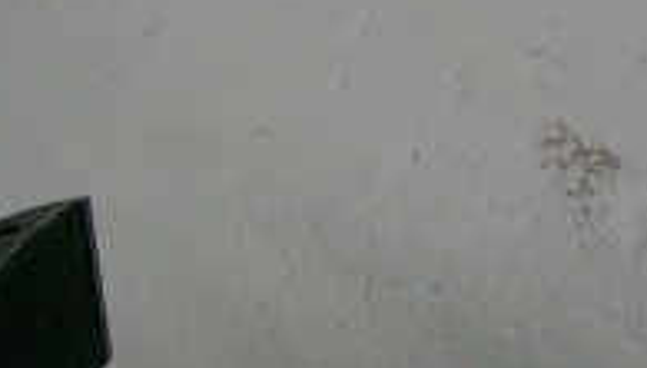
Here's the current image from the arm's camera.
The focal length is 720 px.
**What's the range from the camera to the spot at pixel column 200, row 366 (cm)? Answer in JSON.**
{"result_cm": 13.9}

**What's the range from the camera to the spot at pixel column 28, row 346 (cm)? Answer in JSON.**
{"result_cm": 7.9}

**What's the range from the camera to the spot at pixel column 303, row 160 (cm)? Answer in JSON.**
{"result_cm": 16.4}

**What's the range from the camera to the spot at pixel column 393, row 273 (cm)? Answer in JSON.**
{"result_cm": 14.6}

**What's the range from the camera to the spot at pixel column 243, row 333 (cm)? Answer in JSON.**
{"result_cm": 14.2}

